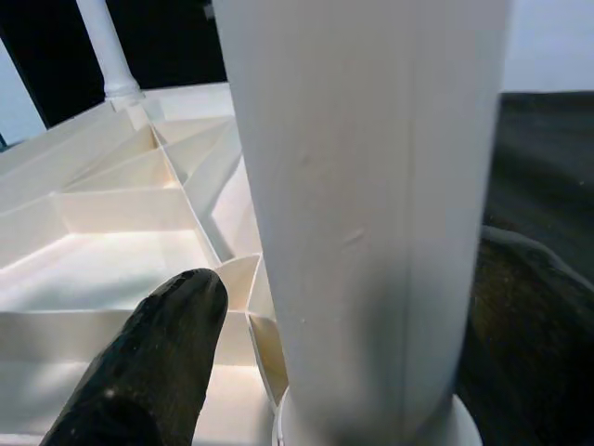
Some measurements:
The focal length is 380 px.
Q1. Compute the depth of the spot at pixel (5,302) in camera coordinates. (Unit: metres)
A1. 0.196 metres or so.

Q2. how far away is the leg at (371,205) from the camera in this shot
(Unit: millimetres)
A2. Somewhere near 49 millimetres.

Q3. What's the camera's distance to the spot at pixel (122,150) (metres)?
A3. Depth: 0.356 metres.

